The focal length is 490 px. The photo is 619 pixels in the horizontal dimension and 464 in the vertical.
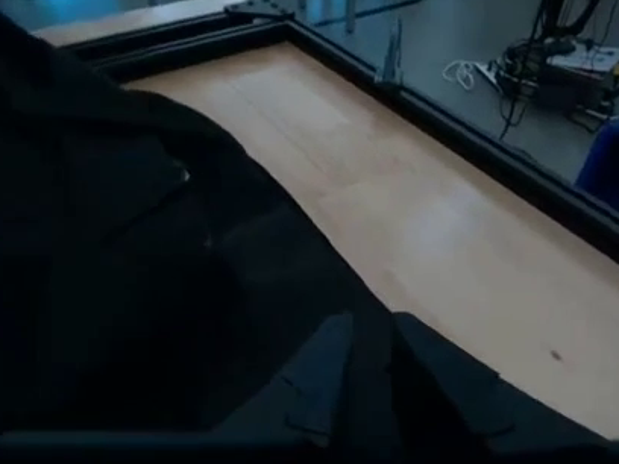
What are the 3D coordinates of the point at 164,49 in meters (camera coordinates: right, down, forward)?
(-0.148, -0.187, 0.513)

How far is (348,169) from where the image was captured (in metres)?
0.388

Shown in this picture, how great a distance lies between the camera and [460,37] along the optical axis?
9.517 feet

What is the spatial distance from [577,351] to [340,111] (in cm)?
28.4

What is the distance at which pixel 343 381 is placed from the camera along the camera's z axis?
0.235 ft

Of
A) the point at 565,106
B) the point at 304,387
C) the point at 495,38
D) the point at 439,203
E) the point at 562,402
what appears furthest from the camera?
the point at 495,38

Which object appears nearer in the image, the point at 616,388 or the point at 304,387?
the point at 304,387

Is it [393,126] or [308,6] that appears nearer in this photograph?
[393,126]

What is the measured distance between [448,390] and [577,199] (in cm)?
32.1

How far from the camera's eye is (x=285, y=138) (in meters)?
0.419

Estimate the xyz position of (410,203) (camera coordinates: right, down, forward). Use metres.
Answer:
(0.074, -0.020, 0.357)

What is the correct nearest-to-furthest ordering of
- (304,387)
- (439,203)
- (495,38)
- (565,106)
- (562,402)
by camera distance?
1. (304,387)
2. (562,402)
3. (439,203)
4. (565,106)
5. (495,38)

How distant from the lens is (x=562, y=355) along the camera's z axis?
26.2 cm

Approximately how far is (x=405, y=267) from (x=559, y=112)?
230.8cm

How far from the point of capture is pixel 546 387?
0.812 ft

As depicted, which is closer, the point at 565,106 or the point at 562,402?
the point at 562,402

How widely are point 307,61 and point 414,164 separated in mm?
206

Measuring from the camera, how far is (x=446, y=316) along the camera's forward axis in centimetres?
28.3

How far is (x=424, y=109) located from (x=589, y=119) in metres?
2.123

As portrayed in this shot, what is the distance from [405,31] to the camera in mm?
2965

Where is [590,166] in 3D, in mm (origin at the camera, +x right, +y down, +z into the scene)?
(683, -160, 1172)

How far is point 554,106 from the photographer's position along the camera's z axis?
230.0 centimetres

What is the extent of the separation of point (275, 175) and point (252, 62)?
19.9 cm
